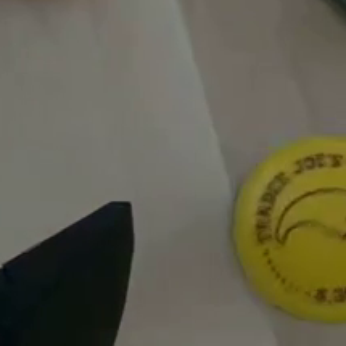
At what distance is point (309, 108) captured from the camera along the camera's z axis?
9.94 inches

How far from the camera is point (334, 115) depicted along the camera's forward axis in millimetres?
251

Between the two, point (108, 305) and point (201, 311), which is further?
point (201, 311)

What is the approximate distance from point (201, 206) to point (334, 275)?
0.114 metres

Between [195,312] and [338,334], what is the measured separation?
0.218 ft

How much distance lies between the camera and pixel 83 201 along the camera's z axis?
25.9cm

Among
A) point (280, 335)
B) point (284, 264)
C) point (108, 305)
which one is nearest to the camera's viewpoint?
point (108, 305)

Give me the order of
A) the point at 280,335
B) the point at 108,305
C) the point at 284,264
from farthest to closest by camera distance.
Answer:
1. the point at 280,335
2. the point at 284,264
3. the point at 108,305

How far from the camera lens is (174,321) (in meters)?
0.249

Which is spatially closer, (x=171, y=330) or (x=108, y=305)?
(x=108, y=305)

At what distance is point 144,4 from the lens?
0.266 meters

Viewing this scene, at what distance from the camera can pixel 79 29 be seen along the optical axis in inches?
10.56

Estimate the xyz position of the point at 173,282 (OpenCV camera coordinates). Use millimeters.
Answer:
(1, 51, 250)

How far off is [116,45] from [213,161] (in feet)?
0.252

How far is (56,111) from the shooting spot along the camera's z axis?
0.265 m

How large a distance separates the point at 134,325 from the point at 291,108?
0.127 m

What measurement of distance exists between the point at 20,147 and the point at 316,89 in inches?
5.84

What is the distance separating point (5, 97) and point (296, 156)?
0.172 meters

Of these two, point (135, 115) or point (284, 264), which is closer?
point (284, 264)

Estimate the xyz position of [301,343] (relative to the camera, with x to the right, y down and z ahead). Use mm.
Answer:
(59, 78, 242)

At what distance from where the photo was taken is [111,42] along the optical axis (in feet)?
0.872

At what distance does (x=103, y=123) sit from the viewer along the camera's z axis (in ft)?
0.858

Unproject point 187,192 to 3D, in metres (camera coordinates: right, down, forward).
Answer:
(0.007, 0.009, 0.254)
